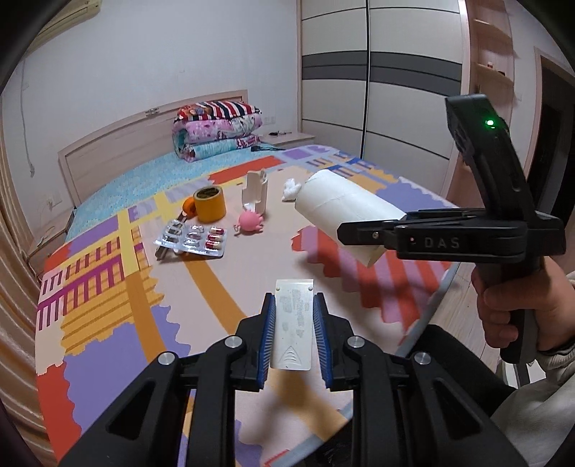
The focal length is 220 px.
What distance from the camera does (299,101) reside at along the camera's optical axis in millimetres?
2084

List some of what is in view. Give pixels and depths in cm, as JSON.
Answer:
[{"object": "mat", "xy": [107, 287], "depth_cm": 21.6}, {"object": "part-used pill blister", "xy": [192, 241], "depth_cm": 26.7}, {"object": "flat white wrapper", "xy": [293, 327], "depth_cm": 11.6}]

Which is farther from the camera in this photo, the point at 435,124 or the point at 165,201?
the point at 435,124

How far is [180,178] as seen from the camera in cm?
113.3

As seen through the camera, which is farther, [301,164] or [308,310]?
[301,164]

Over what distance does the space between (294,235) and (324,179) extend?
11.1 centimetres

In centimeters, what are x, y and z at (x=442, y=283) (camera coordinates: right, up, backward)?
(18.8, -4.8, -23.0)

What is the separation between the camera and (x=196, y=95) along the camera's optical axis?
1.434 metres

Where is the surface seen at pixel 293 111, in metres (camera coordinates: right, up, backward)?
(0.004, 1.508, -2.145)

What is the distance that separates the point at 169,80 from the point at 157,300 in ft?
6.300

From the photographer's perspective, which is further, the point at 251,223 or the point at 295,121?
the point at 295,121

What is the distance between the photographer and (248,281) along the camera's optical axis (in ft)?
0.790

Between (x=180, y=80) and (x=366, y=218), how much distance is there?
1997 mm

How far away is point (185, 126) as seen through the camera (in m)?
1.241

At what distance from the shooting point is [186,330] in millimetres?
189

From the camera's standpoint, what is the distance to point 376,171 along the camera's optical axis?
47.8 centimetres

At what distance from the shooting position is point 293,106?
82.71 inches

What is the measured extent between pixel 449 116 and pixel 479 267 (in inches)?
4.55
